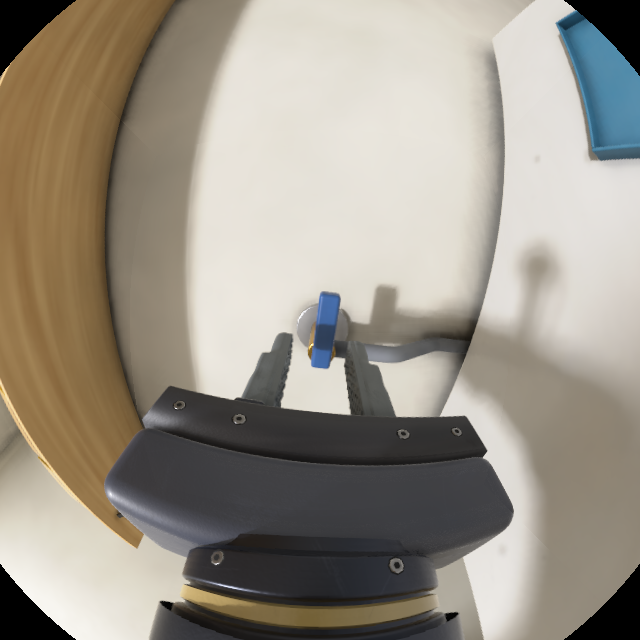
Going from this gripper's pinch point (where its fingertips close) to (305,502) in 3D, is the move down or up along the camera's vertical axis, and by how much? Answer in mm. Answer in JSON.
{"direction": "down", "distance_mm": 20}

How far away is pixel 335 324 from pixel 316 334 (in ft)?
0.054

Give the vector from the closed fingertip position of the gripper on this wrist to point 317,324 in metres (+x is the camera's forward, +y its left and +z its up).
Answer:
(0.021, 0.001, 0.017)

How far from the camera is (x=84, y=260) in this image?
19.5 cm

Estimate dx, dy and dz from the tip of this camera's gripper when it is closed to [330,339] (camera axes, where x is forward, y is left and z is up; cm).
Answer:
(2.4, -0.9, 0.5)

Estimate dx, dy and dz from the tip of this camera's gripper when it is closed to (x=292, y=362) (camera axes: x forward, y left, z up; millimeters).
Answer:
(116, 32, -29)

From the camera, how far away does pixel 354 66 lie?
15.8cm

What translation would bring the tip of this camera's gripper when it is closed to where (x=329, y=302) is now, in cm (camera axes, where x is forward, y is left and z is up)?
(1.4, -0.7, 3.3)

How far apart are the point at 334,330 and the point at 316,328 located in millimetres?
14

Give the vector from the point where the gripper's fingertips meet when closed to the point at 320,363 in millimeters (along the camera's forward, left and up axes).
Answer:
(31, -1, -15)

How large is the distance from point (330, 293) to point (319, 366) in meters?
0.060

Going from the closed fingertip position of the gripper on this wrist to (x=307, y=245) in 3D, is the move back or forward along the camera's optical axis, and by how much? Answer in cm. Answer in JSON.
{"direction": "forward", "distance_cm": 7.1}

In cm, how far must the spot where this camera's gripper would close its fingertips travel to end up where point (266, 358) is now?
4.8

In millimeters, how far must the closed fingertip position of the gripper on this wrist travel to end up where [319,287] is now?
101

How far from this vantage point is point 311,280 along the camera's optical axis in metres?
0.245

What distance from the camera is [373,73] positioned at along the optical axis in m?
0.161

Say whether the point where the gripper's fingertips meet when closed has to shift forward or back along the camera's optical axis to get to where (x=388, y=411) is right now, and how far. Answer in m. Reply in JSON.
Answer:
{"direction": "back", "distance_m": 0.068}

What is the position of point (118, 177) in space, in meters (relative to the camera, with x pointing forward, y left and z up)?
(0.199, 0.263, 0.186)

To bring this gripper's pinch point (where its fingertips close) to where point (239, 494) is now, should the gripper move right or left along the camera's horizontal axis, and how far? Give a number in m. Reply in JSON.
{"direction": "left", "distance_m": 0.017}

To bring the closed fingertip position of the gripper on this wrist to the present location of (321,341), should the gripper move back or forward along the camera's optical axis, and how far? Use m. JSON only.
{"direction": "forward", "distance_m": 0.025}
